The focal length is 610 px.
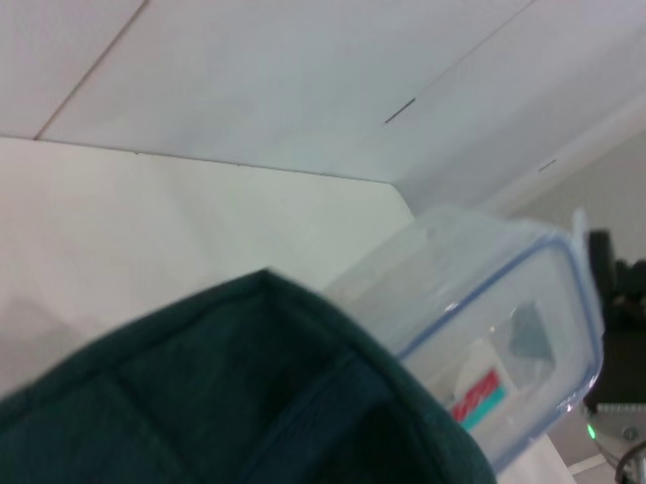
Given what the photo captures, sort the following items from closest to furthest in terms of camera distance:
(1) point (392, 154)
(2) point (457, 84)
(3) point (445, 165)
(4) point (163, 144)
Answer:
(4) point (163, 144) < (2) point (457, 84) < (1) point (392, 154) < (3) point (445, 165)

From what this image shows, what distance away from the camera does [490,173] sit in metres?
1.095

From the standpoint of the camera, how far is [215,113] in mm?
503

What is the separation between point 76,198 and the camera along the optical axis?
433 mm

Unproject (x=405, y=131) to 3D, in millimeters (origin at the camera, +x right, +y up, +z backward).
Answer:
(106, 135, -734)

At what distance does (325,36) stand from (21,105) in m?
0.221

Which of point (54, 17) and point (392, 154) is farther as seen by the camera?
point (392, 154)

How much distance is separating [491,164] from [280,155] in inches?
20.82

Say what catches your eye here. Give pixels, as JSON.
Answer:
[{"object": "box", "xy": [505, 344]}]

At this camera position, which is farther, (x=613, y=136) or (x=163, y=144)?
(x=613, y=136)

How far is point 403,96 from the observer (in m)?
0.640

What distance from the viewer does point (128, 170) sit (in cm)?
48.8

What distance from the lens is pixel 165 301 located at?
444 millimetres

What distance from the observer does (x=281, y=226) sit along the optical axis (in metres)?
0.613

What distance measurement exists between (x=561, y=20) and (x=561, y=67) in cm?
13.9

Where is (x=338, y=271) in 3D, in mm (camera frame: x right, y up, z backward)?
(24, -29, -654)

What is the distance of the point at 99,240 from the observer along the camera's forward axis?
0.428 metres

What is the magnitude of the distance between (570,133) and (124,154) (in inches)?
33.88
